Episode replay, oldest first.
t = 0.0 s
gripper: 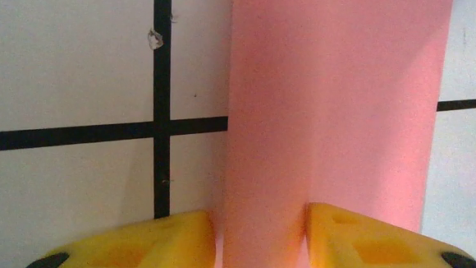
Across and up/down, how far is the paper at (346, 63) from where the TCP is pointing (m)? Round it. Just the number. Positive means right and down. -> (+0.03, -0.04)
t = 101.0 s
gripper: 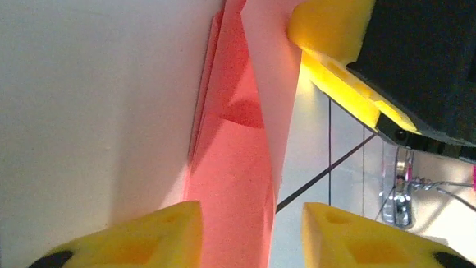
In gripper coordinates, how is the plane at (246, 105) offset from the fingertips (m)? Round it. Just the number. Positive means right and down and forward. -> (+0.00, -0.02, +0.04)
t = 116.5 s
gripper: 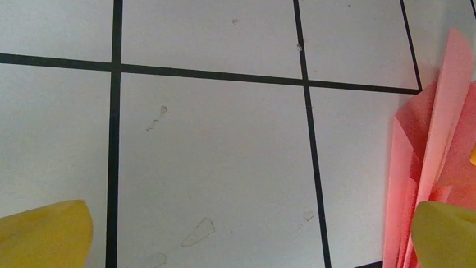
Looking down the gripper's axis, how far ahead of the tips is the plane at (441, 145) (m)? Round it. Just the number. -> 0.11
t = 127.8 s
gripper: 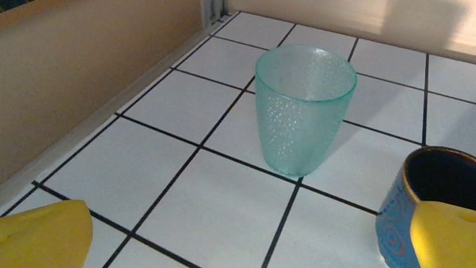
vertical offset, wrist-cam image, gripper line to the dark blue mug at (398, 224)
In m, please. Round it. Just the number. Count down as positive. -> +0.09
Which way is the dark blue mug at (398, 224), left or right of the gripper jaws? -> right
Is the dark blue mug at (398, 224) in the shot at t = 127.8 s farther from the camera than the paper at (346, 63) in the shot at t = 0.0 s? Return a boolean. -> True
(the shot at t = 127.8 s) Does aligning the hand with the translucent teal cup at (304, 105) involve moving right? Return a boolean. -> True
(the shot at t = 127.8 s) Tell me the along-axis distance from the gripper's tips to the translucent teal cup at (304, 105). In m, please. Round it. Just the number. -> 0.13
